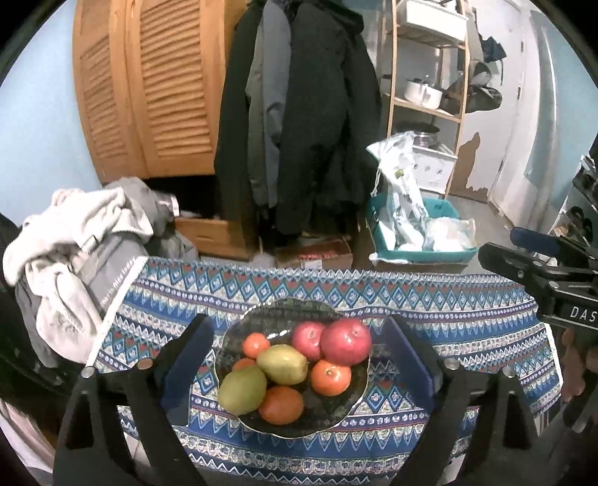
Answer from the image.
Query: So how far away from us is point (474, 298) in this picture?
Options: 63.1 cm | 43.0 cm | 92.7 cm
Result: 43.0 cm
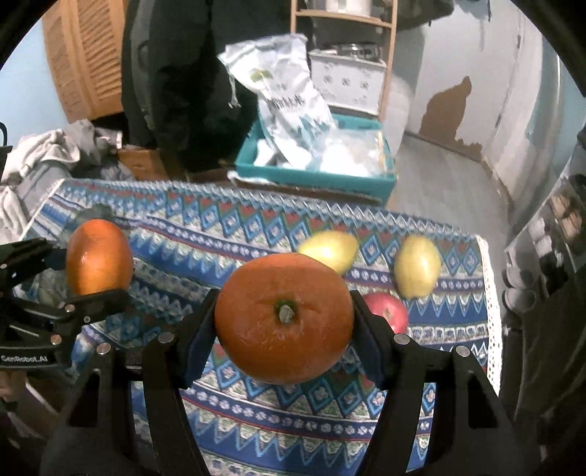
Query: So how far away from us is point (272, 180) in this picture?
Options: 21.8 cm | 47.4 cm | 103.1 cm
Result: 47.4 cm
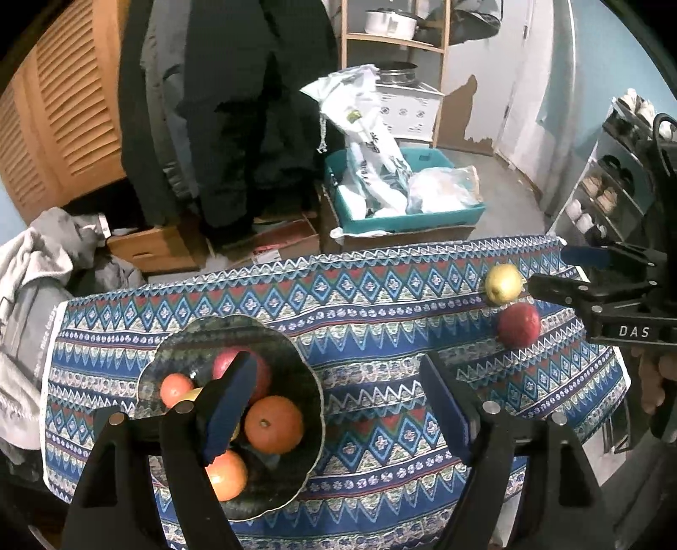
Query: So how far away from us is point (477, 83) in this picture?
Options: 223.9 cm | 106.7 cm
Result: 106.7 cm
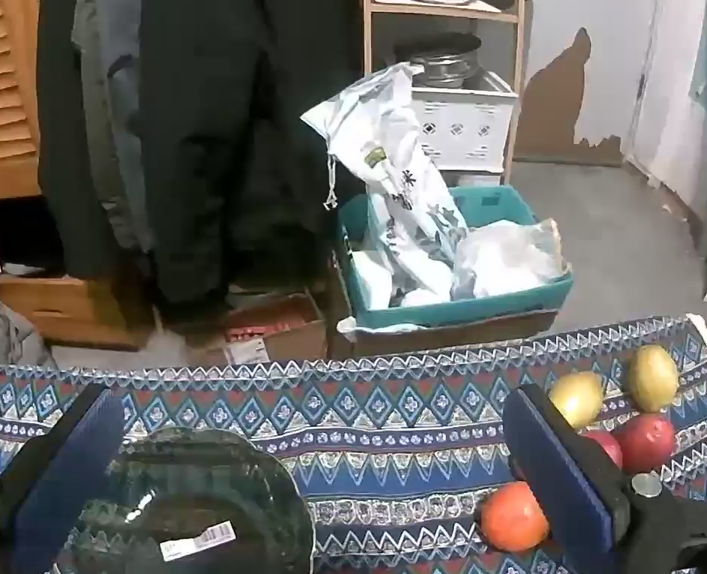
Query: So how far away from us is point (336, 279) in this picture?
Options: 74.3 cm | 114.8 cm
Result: 74.3 cm
